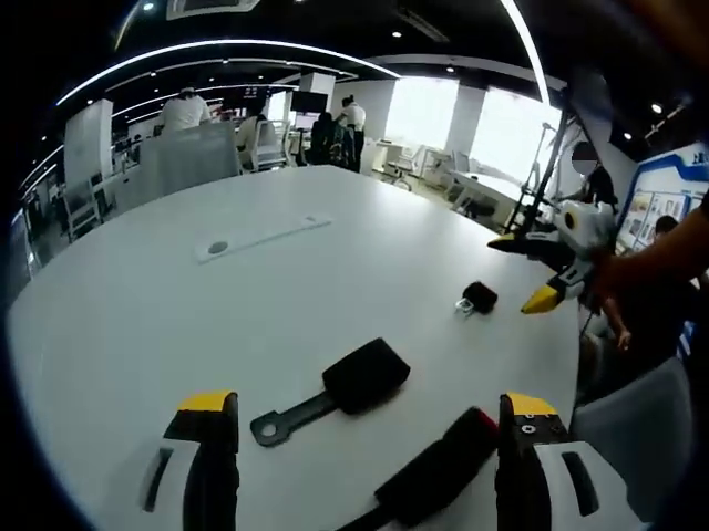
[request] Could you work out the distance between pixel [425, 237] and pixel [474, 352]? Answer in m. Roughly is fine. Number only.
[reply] 0.32
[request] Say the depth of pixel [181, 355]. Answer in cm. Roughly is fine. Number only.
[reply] 20
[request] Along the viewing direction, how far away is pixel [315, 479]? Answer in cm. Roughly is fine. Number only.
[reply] 14
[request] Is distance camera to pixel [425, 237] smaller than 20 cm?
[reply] No.
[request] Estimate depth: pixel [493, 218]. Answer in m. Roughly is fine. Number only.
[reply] 2.36
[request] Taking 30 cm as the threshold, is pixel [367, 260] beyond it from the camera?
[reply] Yes.
